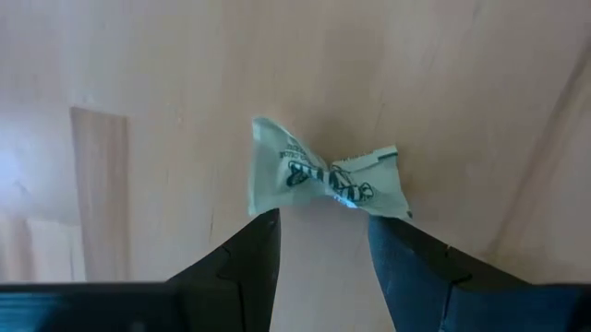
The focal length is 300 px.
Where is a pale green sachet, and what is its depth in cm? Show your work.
Position in the image: (294, 178)
Opposite edges: (251, 166), (397, 171)
Apparent span = sqrt((397 - 251)^2 + (171 - 166)^2) = 146 px
Actual span: about 5.0 cm
Depth = focal length * actual span / apparent span = 300 * 5.0 / 146 = 10.3 cm
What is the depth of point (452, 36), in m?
0.087
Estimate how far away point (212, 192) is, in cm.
11.3
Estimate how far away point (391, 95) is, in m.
0.094
